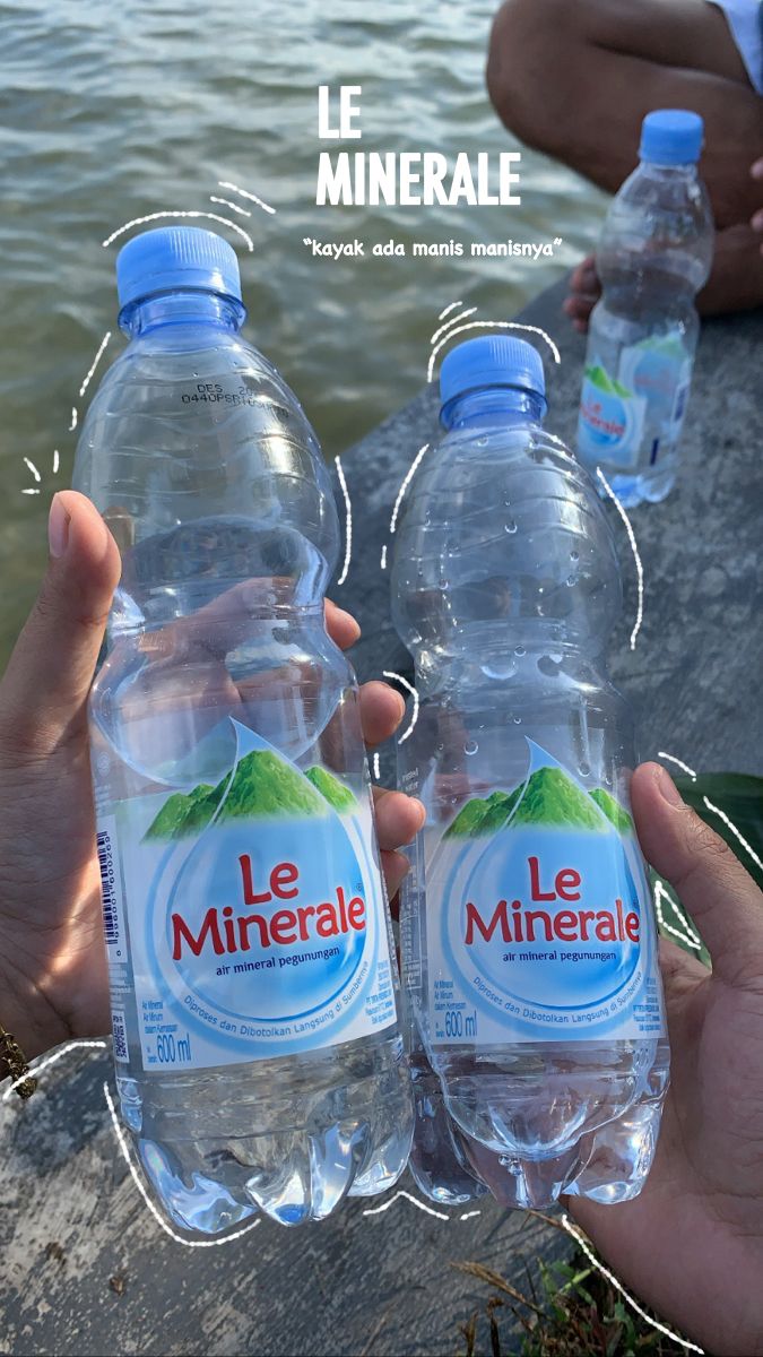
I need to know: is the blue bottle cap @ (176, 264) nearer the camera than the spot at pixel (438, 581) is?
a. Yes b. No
a.
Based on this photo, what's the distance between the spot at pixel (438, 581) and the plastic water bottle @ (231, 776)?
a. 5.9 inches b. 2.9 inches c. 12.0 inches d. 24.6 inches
a.
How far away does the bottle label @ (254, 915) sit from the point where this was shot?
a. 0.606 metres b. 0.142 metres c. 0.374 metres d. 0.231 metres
c.
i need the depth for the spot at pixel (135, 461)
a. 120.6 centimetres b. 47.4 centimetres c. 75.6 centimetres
b.
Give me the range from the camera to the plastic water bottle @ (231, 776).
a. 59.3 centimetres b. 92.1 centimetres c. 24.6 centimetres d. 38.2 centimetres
d.
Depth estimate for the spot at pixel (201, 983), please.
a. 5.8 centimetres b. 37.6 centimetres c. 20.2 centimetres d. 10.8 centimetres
b.
